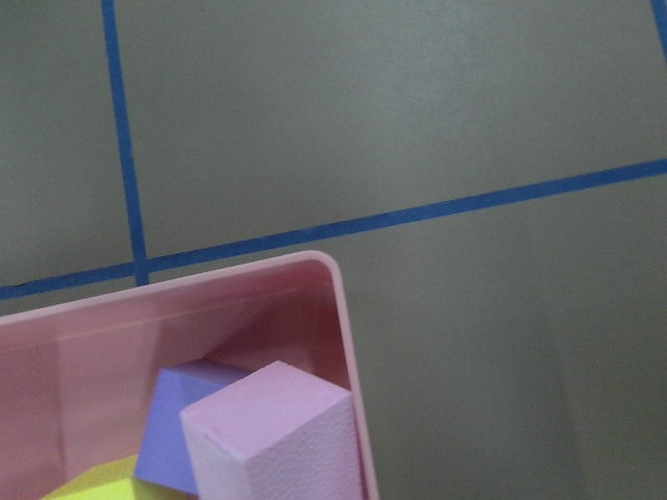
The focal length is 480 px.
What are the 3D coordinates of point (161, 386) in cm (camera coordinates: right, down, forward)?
(-9.9, 8.0, 27.6)

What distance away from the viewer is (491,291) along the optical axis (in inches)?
13.00

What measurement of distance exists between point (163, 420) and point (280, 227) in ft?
0.48

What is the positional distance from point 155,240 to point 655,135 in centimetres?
36.1

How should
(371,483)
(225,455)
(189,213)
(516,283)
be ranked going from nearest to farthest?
1. (225,455)
2. (371,483)
3. (516,283)
4. (189,213)

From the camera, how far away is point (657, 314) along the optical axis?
1.046 ft

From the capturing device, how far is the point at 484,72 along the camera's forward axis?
1.133 ft

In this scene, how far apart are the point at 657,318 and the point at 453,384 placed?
14.2 cm

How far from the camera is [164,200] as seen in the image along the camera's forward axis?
14.06 inches

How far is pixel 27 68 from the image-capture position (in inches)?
14.90

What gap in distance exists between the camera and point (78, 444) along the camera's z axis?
33.9 cm

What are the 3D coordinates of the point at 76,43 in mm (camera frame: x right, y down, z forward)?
(-202, -161, 377)

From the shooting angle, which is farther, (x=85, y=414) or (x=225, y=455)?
(x=85, y=414)

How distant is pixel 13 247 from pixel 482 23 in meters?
0.39

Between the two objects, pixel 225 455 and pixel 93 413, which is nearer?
pixel 225 455

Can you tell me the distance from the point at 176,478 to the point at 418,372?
0.16 metres

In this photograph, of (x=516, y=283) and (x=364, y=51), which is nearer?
(x=516, y=283)

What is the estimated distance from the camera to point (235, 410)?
23.5 centimetres

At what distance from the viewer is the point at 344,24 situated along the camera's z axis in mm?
358

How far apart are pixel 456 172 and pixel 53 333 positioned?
11.95 inches

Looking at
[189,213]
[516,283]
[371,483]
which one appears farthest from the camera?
[189,213]

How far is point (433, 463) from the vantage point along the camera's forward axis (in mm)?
322

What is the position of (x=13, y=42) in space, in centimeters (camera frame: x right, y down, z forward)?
(-25.6, -16.5, 38.2)
